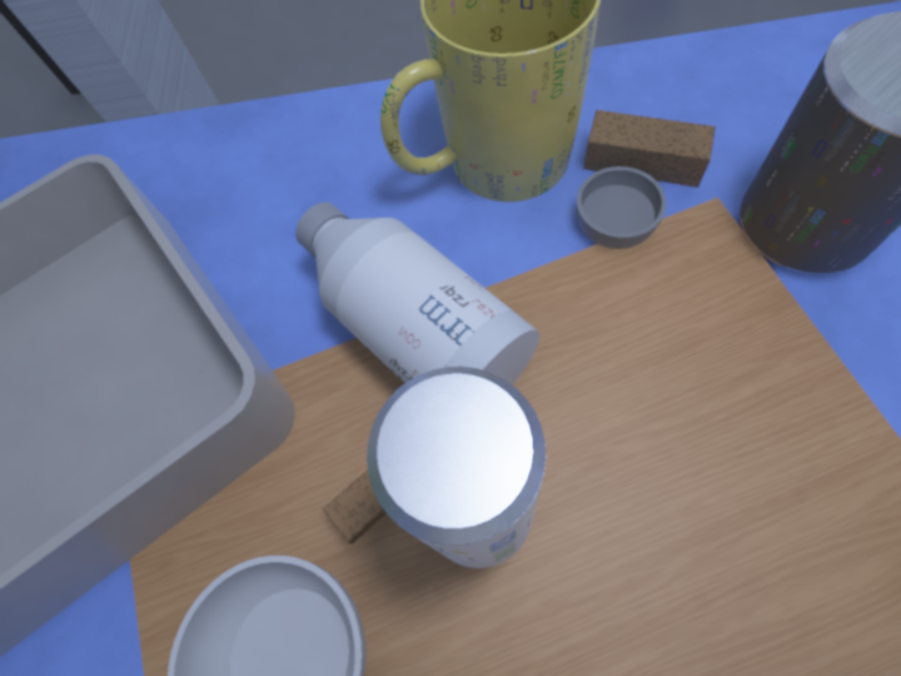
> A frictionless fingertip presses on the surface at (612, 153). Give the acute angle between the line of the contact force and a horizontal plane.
0°
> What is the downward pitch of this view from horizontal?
65°
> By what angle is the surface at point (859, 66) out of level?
0°
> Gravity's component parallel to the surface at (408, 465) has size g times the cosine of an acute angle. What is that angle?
90°
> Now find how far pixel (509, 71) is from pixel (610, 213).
11.6 centimetres
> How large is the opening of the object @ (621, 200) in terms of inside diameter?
4.6 centimetres
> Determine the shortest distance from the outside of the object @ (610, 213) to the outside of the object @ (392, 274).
8.0 centimetres
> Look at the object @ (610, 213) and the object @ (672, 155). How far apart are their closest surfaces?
0.7 centimetres
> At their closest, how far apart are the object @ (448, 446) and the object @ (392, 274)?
1.0 centimetres
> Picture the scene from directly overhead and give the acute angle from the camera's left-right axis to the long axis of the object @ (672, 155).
17°
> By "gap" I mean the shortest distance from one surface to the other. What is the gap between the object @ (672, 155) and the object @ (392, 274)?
12.1 centimetres
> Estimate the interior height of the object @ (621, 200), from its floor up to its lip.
1.2 centimetres
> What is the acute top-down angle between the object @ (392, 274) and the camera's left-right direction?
45°
